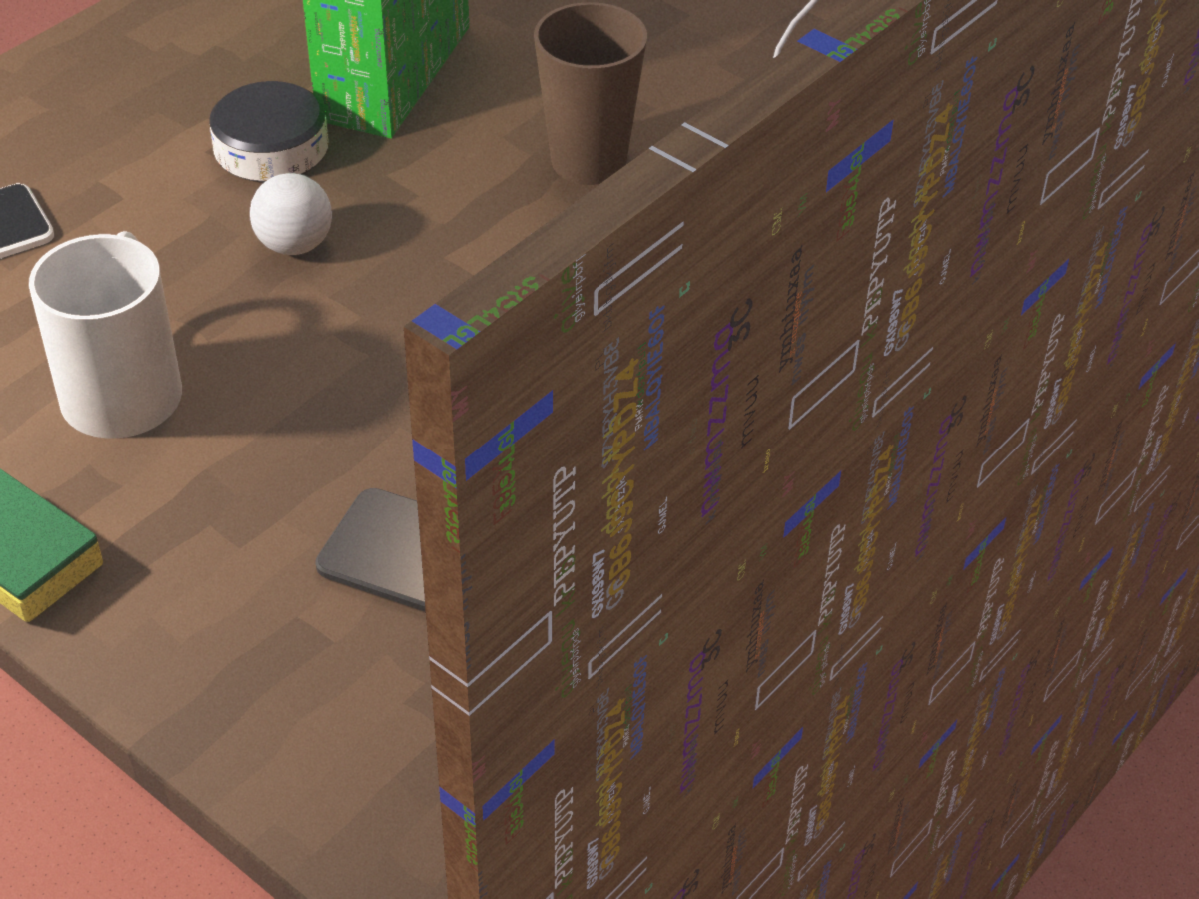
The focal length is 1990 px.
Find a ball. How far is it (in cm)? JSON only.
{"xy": [290, 214], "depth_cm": 136.9}
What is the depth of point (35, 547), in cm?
118.2
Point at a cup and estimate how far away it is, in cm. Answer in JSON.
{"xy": [590, 93], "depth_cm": 139.8}
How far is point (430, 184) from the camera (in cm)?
146.7
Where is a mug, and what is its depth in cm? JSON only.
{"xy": [111, 351], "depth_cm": 123.0}
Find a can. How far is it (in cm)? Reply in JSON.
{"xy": [268, 130], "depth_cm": 145.2}
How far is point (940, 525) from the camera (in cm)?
111.3
